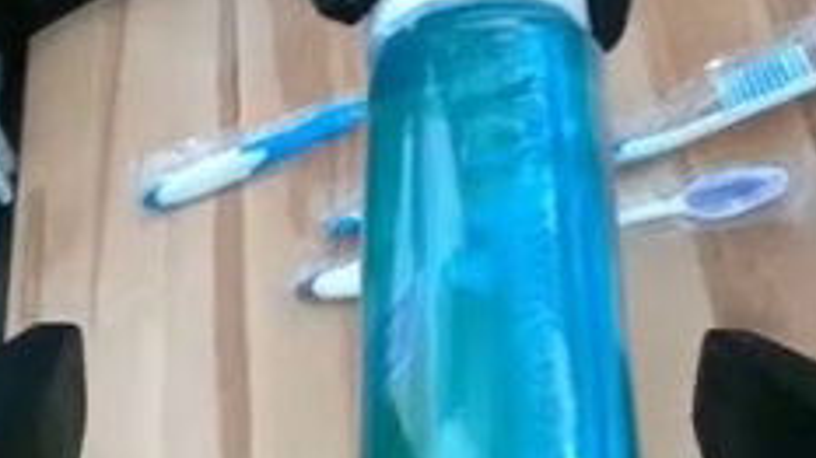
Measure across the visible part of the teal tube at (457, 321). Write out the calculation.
Real size ≈ 2.0 cm
Edge pixels: (365, 321), (621, 321)
Size in pixels = 621 − 365 = 256 px
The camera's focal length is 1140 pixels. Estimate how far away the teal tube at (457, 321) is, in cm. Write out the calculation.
Distance from the camera = focal length × real size ÷ size in pixels = 1140 × 2.0 ÷ 256 = 8.9 cm
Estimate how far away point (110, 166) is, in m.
0.552
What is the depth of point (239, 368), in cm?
45.2
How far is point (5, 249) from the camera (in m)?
0.572
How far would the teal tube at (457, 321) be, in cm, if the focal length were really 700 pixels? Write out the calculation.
Distance from the camera = focal length × real size ÷ size in pixels = 700 × 2.0 ÷ 256 = 5.5 cm
